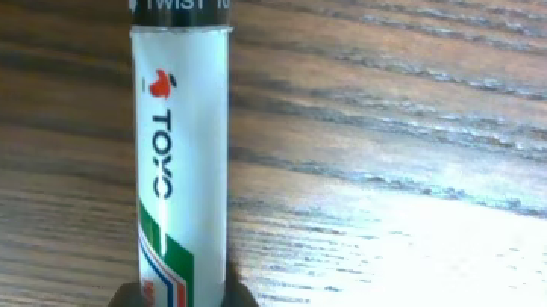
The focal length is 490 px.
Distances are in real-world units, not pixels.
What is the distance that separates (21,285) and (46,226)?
1.5 cm

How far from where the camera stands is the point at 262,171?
9.3cm

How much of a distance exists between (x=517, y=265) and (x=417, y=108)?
0.039 metres

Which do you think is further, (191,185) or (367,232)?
(367,232)

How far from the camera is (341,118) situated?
9.2cm

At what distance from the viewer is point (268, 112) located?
90 mm

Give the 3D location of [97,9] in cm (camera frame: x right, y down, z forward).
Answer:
(-3.0, -2.5, 7.9)

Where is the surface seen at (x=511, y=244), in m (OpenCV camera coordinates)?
(0.045, 0.017, 0.104)

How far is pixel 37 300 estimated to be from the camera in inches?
3.77

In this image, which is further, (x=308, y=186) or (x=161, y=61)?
(x=308, y=186)

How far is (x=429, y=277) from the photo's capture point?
104 mm

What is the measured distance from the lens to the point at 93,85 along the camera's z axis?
83 millimetres

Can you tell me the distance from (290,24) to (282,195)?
0.032 meters

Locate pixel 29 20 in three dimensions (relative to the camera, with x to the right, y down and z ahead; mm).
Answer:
(-42, -23, 78)

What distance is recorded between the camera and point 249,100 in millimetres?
88

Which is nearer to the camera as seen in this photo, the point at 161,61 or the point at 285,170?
the point at 161,61

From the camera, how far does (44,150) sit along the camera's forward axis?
0.282 feet

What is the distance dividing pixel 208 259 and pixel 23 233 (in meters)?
0.041

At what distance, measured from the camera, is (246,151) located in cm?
9.1

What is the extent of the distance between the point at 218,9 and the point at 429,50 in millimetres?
39
